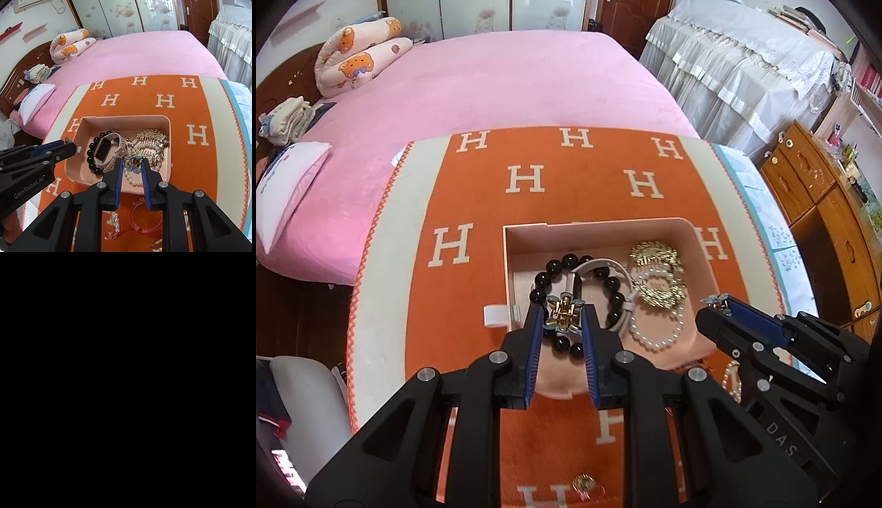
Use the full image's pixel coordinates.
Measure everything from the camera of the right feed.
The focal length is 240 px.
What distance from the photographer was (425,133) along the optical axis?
1.876ft

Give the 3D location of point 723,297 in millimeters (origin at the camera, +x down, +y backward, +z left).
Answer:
(31, -124, -99)

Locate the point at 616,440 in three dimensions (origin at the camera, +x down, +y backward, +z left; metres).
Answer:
(0.185, -0.171, -0.051)

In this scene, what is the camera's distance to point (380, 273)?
0.744ft

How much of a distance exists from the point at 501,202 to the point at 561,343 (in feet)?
0.591

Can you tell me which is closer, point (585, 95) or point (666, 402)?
point (666, 402)

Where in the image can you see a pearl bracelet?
(658,340)

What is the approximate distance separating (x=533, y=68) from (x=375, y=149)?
715 mm

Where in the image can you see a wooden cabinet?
[823, 218]

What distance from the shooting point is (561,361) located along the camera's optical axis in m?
0.204

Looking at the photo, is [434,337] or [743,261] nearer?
[434,337]

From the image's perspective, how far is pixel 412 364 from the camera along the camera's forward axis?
0.187m

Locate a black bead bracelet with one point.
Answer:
[618,301]

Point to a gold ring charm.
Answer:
(584, 482)

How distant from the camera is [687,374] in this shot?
0.215 feet

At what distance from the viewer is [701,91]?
4.151 feet

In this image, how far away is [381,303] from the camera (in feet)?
0.691

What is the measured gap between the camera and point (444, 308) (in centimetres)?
22.0

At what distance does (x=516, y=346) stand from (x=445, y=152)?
13.83 inches

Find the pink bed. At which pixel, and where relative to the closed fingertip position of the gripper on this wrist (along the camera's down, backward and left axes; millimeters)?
[497,77], offset (-714, -639, 260)

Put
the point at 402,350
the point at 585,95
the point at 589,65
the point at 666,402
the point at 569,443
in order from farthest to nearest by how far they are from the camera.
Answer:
1. the point at 589,65
2. the point at 585,95
3. the point at 402,350
4. the point at 569,443
5. the point at 666,402

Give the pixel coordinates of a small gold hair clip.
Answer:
(563,312)

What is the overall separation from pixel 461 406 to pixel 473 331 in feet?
0.572
